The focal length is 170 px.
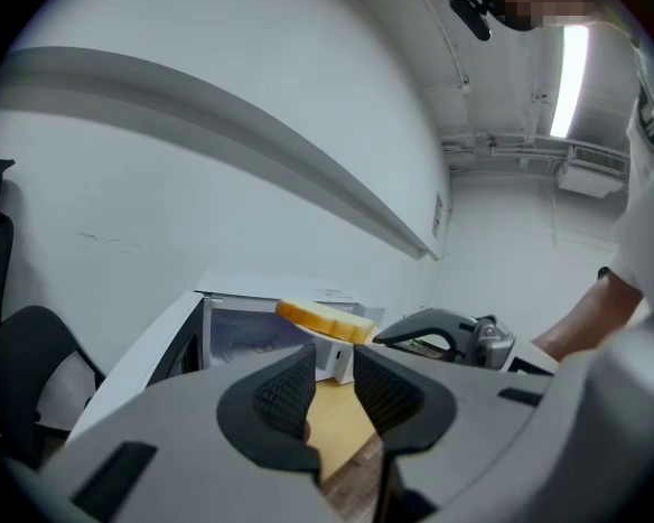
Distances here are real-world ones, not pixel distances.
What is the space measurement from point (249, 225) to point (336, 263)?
0.56 meters

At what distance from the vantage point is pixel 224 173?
53.9 centimetres

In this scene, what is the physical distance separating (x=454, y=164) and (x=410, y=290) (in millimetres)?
2419

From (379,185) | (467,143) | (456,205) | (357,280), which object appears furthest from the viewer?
(456,205)

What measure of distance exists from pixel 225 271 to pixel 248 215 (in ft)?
0.99

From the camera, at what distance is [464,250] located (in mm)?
2277

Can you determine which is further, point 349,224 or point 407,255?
point 407,255

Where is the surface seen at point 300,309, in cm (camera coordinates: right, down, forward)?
(-3.2, 5.8, 20.0)

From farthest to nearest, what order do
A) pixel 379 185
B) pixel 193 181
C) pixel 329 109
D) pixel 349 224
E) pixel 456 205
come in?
pixel 456 205 > pixel 349 224 > pixel 379 185 > pixel 329 109 > pixel 193 181

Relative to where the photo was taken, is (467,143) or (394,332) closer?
(394,332)

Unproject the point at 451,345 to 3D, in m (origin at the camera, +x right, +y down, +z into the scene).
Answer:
(0.130, 0.089, 0.141)

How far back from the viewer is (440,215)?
2.16m

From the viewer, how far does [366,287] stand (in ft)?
4.31

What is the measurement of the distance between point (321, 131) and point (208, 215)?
0.55 m

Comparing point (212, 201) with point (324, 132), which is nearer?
point (212, 201)

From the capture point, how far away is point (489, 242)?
2.01 metres

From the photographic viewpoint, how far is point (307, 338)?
0.53 metres

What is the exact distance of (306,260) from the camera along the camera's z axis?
0.87 metres

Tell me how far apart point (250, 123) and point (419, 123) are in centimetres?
176.9

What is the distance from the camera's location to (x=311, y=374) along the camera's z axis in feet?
0.33

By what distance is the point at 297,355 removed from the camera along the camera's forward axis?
95 millimetres

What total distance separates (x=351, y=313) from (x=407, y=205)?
46.38 inches

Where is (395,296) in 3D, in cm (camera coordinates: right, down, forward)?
(76.2, 38.8, 176.7)
